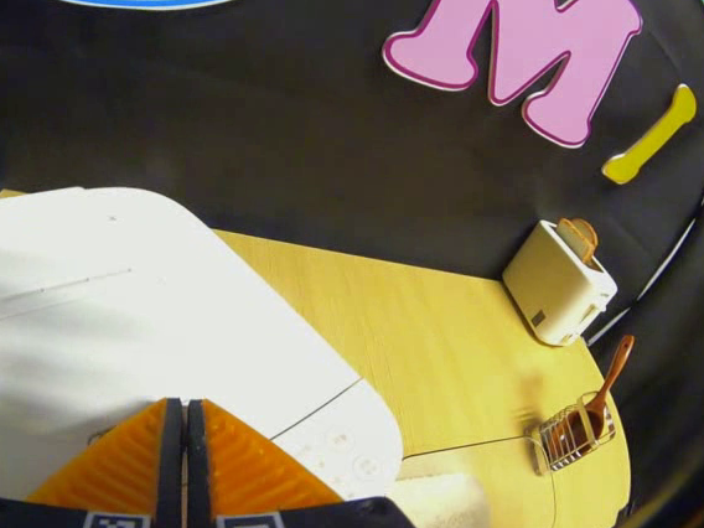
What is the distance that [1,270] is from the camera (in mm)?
147

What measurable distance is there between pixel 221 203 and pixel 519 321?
0.588m

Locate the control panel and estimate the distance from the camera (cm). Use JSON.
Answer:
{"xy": [341, 444], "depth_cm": 16.6}

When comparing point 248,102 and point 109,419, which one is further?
point 248,102

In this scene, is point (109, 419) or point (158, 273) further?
point (158, 273)

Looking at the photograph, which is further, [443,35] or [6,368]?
[443,35]

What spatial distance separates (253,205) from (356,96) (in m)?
0.212

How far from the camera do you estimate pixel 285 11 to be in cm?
29.0

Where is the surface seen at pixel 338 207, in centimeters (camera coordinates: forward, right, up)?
(53.6, -1.6, 8.5)

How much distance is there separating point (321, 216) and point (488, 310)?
37.2 centimetres

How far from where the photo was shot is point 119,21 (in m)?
0.247

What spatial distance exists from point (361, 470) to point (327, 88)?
372 mm

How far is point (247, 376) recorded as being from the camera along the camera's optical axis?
174mm

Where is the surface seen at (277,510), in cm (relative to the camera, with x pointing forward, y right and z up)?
(7.8, -1.0, -6.6)

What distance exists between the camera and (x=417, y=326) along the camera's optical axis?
57.9 centimetres

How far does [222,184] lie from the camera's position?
458mm

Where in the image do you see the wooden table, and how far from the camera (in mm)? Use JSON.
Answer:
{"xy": [434, 326], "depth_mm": 596}

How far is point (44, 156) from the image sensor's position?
35.1 cm

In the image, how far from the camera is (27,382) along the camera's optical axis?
115mm
